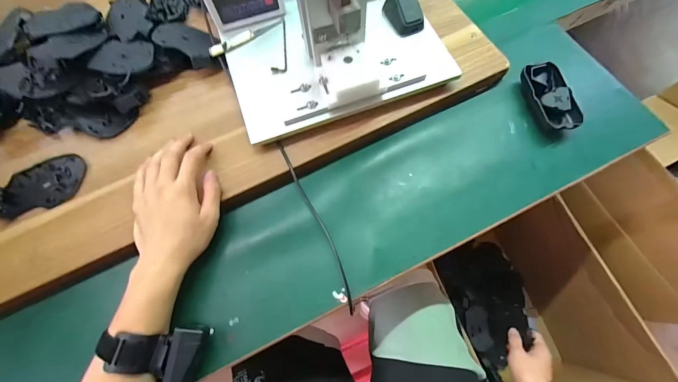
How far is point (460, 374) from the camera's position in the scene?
1.627 feet

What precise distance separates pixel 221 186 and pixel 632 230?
89.4 cm

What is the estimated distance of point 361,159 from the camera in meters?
0.418

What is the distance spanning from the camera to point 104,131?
0.418 meters

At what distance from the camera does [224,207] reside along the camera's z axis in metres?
0.382

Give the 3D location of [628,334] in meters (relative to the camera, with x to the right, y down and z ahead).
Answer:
(0.684, 0.337, 0.701)

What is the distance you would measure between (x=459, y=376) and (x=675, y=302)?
22.67 inches

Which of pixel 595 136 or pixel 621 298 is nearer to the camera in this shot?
pixel 595 136

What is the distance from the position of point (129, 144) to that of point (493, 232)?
3.657ft

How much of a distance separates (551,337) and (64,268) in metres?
1.273

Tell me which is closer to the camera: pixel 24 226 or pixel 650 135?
pixel 24 226

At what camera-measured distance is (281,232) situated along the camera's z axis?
411 mm

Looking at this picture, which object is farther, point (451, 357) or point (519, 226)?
point (519, 226)

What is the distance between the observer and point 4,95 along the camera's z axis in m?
0.420

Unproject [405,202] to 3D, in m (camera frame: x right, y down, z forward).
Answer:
(0.090, 0.016, 0.401)

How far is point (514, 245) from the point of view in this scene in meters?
1.059

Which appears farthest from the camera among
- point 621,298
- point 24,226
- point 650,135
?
point 621,298

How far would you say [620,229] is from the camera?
711 mm

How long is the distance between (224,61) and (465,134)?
36.9 centimetres

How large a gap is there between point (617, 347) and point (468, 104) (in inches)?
31.49

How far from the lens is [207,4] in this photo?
1.357 feet

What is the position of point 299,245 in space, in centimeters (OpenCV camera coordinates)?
(-5.5, 7.5, 41.5)

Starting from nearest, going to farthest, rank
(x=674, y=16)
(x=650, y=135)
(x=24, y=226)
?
(x=24, y=226) < (x=650, y=135) < (x=674, y=16)
